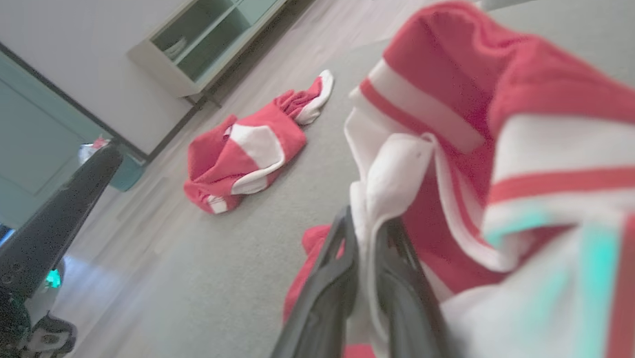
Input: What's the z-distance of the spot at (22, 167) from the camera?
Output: The depth is 2118 millimetres.
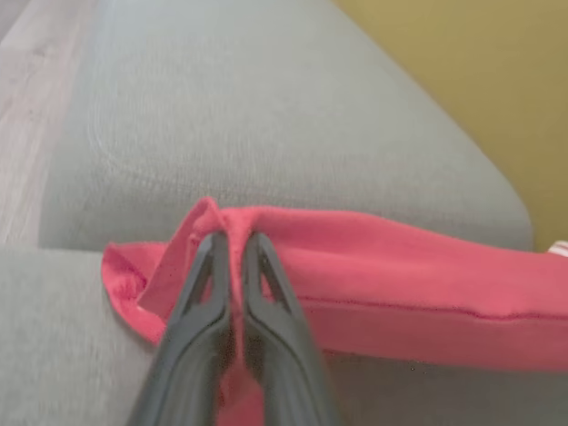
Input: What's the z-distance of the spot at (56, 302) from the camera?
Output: The depth is 214 millimetres.
